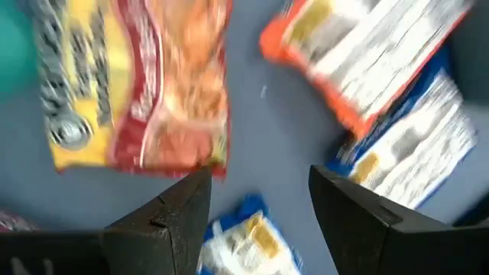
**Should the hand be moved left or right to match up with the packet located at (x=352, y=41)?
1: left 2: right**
2

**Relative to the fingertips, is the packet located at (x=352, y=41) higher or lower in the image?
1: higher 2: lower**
1

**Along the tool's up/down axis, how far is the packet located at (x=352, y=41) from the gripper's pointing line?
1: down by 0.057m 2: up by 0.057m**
2

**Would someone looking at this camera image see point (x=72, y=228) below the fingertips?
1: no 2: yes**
2

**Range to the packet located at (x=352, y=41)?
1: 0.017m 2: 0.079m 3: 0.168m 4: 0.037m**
3

